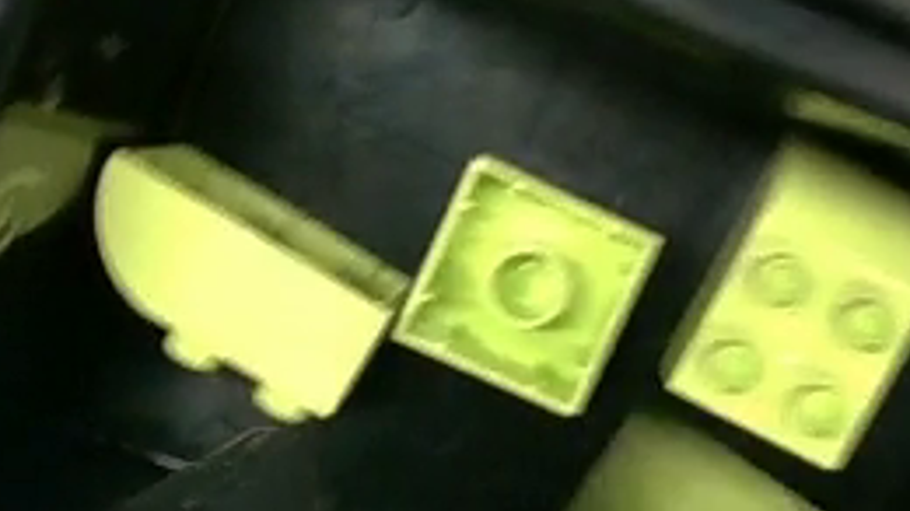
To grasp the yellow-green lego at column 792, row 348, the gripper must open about 3.4 centimetres.
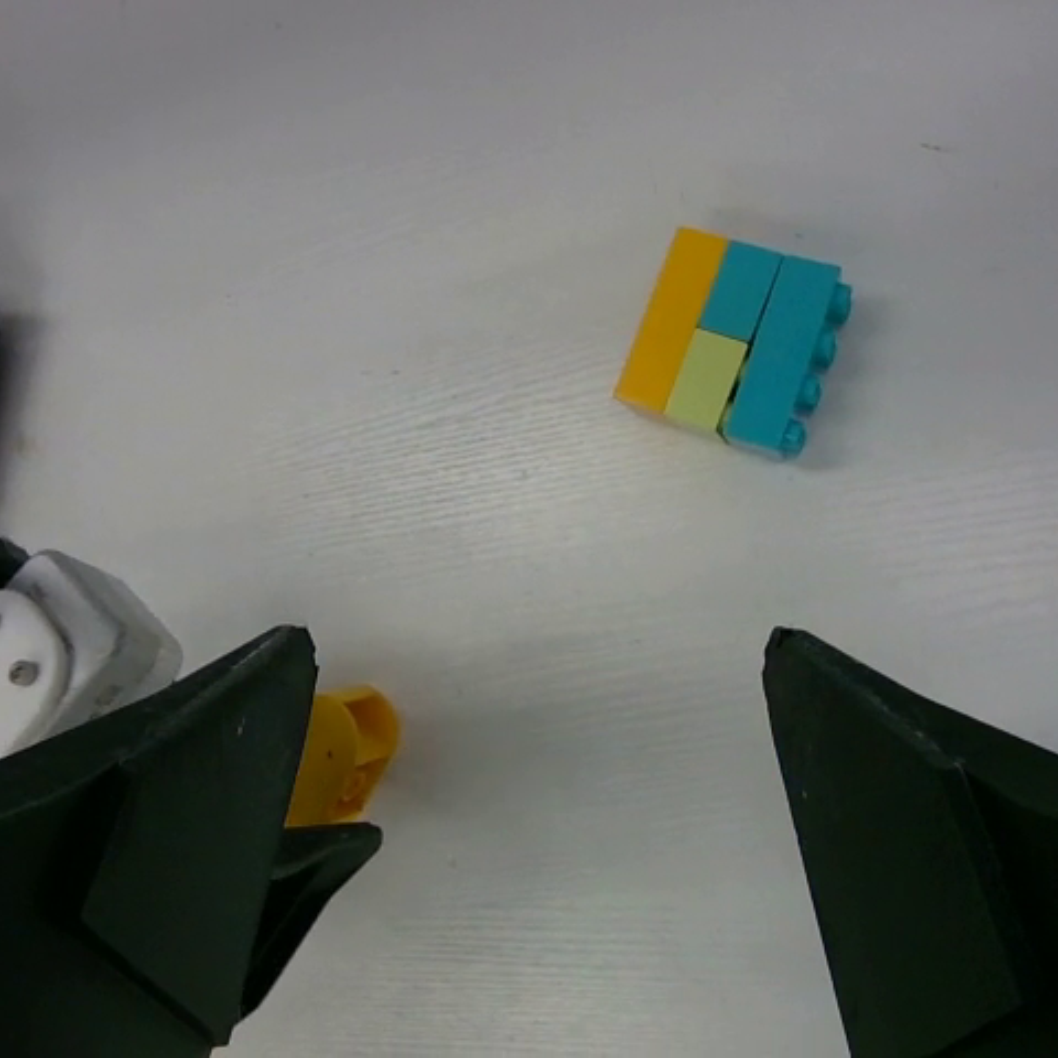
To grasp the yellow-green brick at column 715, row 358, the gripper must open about 1.9 centimetres.
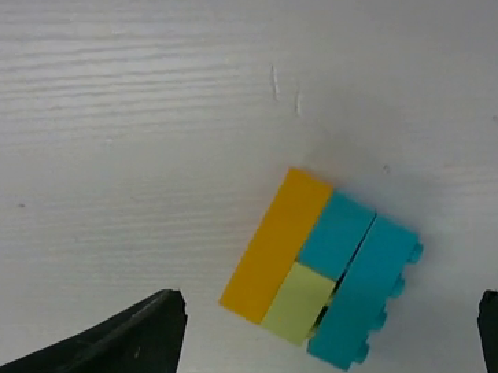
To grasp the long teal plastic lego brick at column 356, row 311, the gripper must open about 1.9 centimetres.
